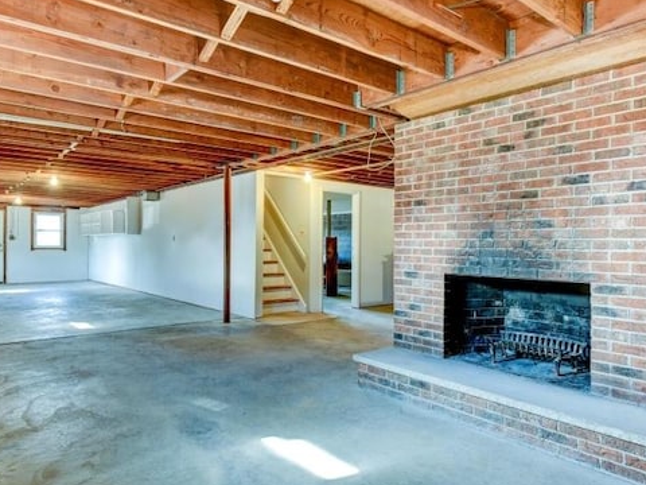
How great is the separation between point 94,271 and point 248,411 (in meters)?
12.1

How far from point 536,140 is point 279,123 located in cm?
219

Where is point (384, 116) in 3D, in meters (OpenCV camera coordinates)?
(0.56, -1.17, 4.16)

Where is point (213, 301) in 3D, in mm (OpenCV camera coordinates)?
(-2051, 1089, 8000)

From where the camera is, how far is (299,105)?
395cm

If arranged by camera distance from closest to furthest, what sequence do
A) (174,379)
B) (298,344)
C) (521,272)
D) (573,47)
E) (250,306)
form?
(573,47), (521,272), (174,379), (298,344), (250,306)

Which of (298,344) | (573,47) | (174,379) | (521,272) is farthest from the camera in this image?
(298,344)

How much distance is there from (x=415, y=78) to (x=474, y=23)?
0.79 meters

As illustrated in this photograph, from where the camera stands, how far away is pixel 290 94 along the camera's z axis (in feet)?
12.2

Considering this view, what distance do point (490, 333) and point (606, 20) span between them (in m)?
2.45

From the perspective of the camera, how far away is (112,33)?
2.47m

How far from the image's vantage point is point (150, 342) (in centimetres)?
531

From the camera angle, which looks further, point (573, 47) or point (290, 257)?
point (290, 257)

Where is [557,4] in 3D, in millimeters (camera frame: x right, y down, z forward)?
(1200, -1225, 2388)

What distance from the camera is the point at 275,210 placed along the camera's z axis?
8502 millimetres

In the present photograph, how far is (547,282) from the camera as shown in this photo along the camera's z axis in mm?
3476

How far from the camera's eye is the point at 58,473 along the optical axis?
2254 mm

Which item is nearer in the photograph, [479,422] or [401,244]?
[479,422]

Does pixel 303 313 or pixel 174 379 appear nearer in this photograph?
pixel 174 379

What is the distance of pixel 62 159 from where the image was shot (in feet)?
19.9

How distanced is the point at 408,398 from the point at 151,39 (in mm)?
3103

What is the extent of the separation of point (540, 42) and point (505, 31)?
23 cm

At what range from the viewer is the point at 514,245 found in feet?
10.8
